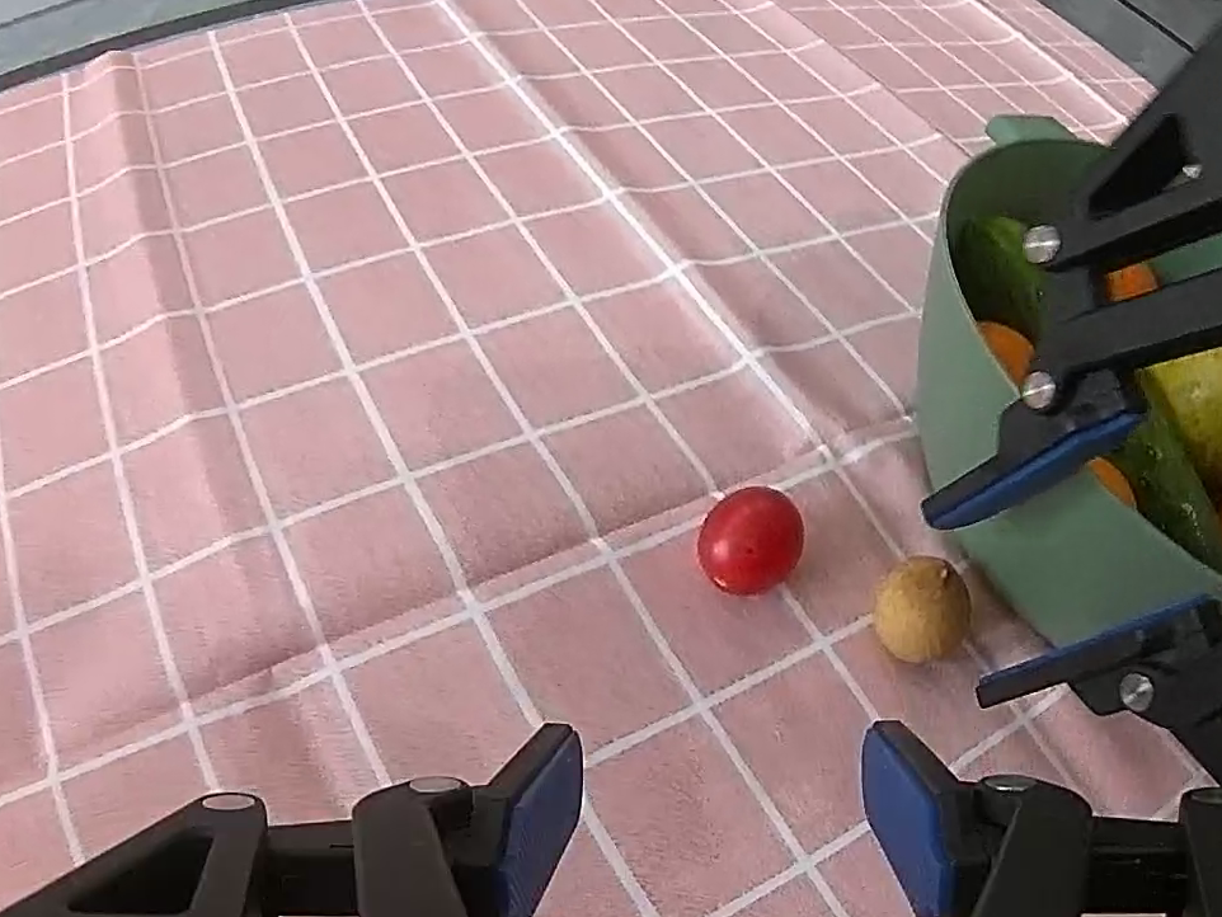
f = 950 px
If a sideways scanning beam hits the dark green cucumber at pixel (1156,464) after the small round red tomato at pixel (753,532), is it travelling toward the right or left?
Answer:
right
Reading the picture like a line of English text, which of the small round red tomato at pixel (753,532) or the dark green cucumber would you reach last?
Answer:
the dark green cucumber
Does dragging the small round tan fruit at pixel (922,601) rightward take it away from the middle of the image?
Answer:
yes
